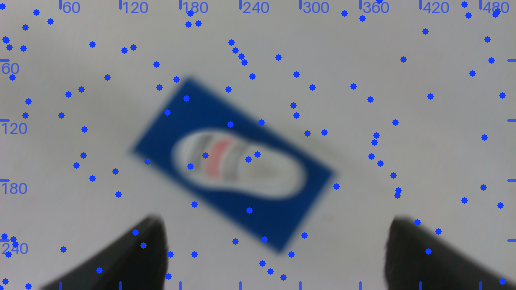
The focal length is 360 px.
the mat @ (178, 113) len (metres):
0.191
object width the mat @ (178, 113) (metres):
0.100
